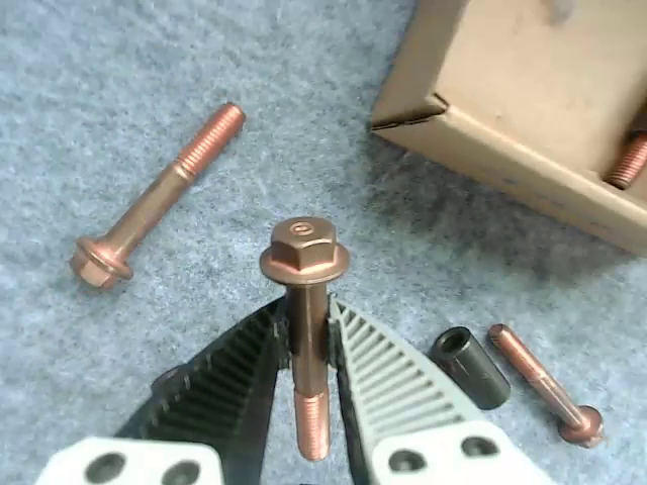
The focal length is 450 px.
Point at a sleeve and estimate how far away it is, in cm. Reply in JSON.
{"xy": [469, 367], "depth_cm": 18.2}
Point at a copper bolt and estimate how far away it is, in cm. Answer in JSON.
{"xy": [304, 254], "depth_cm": 10.1}
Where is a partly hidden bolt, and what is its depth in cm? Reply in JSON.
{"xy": [545, 389], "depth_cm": 20.2}
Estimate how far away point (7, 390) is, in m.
0.157
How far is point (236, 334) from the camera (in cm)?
10.9
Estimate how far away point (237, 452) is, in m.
0.079
